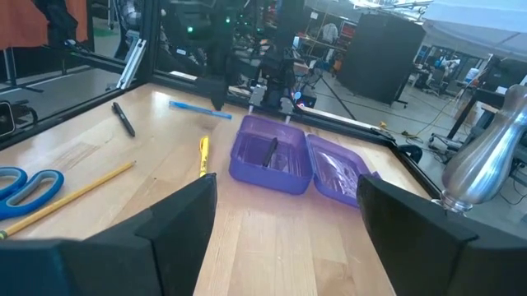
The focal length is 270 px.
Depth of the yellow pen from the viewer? 49.0 centimeters or so.
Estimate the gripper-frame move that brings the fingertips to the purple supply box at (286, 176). You'd move 2.3 centimeters right, 13.0 centimeters down and 27.1 centimeters forward.
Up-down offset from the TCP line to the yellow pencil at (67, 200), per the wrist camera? Shift 10.4 centimeters down to line up.
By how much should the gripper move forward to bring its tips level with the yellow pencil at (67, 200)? About 15.9 centimeters, forward only.
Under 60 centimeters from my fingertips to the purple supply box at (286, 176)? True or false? True
